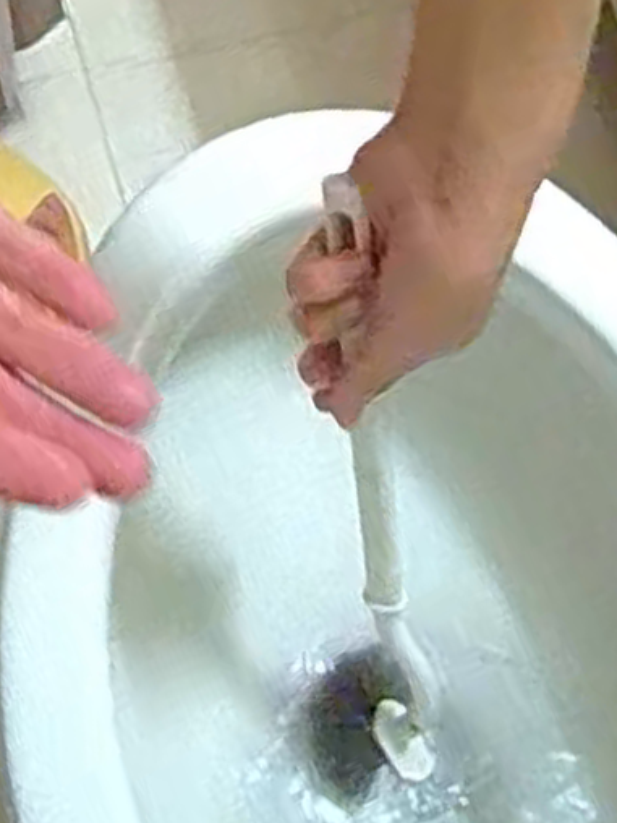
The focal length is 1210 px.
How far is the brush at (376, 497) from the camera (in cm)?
53.9
